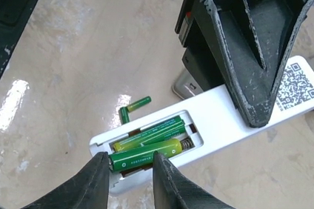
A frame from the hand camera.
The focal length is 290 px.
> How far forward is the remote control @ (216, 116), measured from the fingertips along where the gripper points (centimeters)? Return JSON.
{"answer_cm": 3.0}
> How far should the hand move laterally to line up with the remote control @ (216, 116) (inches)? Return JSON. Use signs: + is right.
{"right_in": 2.0}
